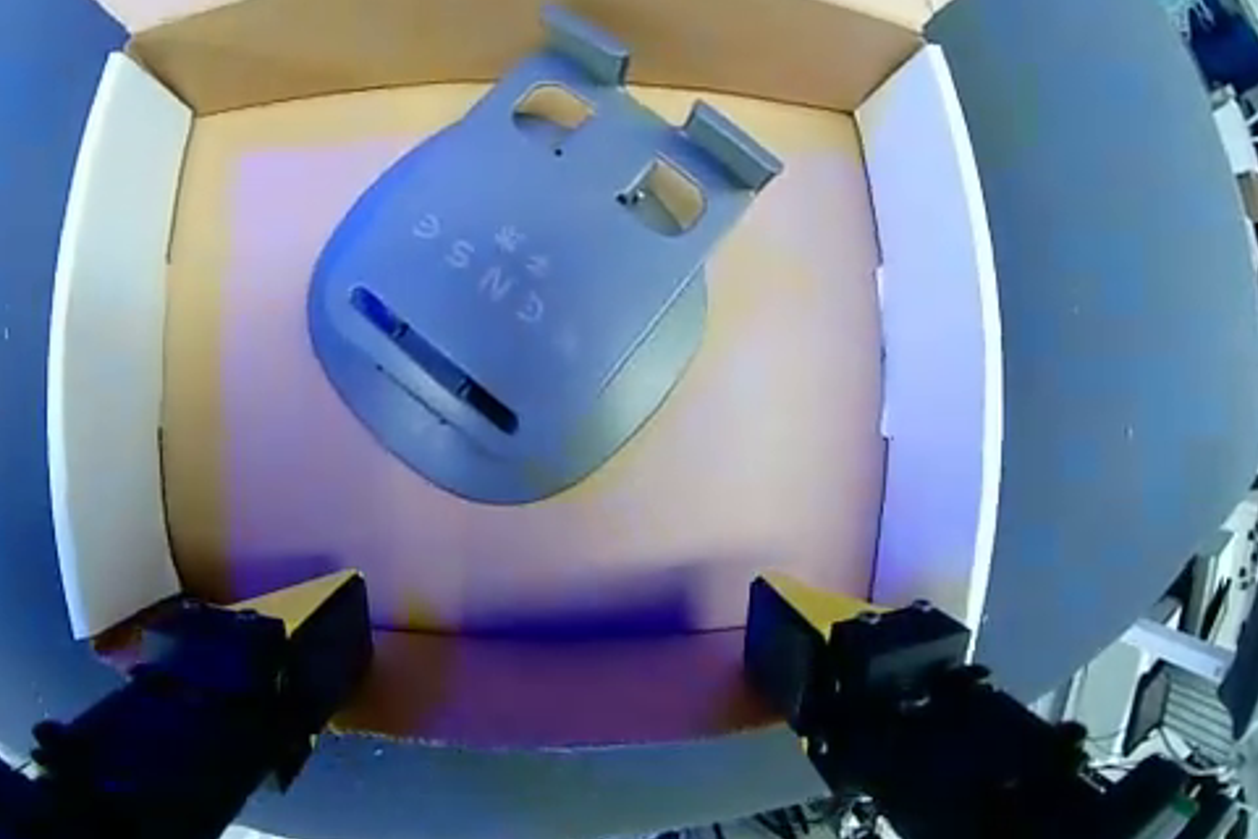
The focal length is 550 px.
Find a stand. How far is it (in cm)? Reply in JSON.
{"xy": [517, 281], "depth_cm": 9.4}
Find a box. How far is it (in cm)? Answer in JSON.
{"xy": [111, 347], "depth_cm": 10.0}
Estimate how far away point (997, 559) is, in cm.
12.3
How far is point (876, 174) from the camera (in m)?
0.117
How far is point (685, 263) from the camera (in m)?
0.097
